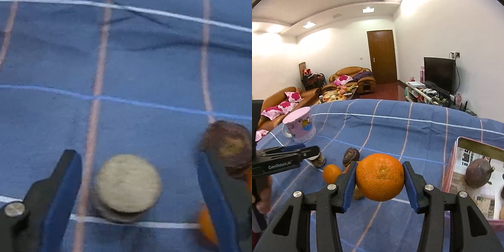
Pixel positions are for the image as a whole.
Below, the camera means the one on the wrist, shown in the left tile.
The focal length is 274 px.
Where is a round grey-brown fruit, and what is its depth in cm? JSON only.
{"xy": [128, 188], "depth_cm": 12.9}
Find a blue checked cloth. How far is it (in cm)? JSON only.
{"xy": [146, 59], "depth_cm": 23.5}
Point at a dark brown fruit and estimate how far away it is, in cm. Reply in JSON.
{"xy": [229, 145], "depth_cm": 17.0}
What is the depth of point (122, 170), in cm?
13.5
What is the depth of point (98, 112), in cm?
19.4
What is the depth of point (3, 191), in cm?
13.6
